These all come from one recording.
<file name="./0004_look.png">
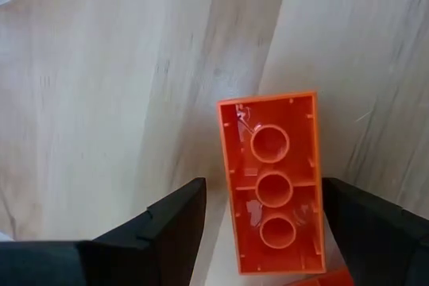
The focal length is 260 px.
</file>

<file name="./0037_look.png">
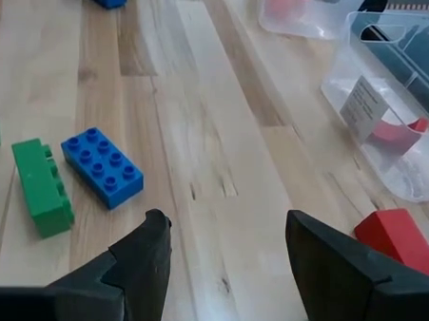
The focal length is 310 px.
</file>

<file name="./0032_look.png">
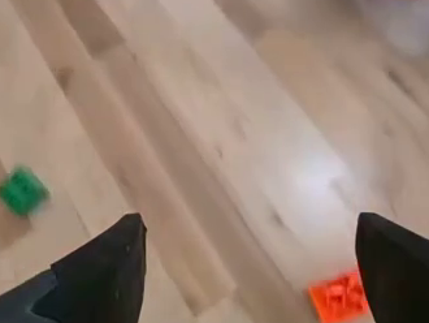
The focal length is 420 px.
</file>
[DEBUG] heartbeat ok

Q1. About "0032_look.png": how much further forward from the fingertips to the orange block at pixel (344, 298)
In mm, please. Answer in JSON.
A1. {"result_mm": 156}

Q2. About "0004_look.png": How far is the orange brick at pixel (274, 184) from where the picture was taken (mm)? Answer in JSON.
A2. {"result_mm": 88}

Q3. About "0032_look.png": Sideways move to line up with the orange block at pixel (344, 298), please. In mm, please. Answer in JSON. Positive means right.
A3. {"right_mm": 88}

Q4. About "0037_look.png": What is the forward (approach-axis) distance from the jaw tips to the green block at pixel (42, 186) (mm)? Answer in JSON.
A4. {"result_mm": 90}

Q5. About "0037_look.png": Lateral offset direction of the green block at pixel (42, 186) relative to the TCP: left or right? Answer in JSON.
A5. {"result": "left"}

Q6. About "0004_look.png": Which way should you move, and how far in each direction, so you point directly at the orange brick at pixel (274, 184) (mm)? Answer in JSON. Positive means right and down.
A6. {"right_mm": 2, "down_mm": -13}

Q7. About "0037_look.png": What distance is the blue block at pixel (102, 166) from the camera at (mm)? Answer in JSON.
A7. {"result_mm": 230}

